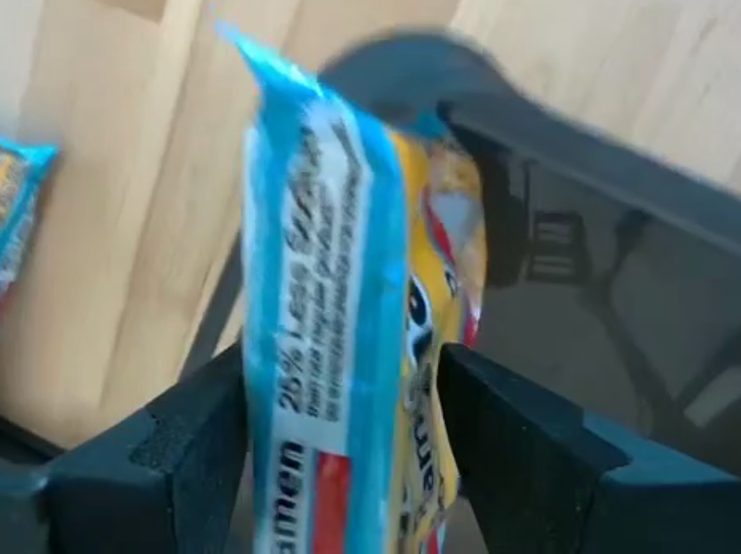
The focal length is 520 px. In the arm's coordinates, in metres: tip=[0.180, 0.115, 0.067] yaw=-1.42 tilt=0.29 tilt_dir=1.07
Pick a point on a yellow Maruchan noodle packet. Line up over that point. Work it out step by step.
Yellow Maruchan noodle packet: pixel (330, 268)
Going straight down, the gripper lands at: (343, 362)
Offset right in the image ~ 0.002 m
Offset up in the image ~ 0.025 m
Image right, in the arm's axes = (cos(yaw), sin(yaw)) = (cos(-1.42), sin(-1.42)) = (0.150, -0.989)
Image up, in the arm's axes = (-sin(yaw), cos(yaw)) = (0.989, 0.150)
Move = offset right * image right + offset up * image up = 0.002 * (0.150, -0.989) + 0.025 * (0.989, 0.150) = (0.025, 0.002) m
Goal = tip + move = (0.180, 0.115) + (0.025, 0.002) = (0.205, 0.117) m
Distance to move = sqrt(0.025**2 + 0.002**2) = 0.025 m
Already lined up (within 0.02 m)? 0.025 >= 0.02, so no
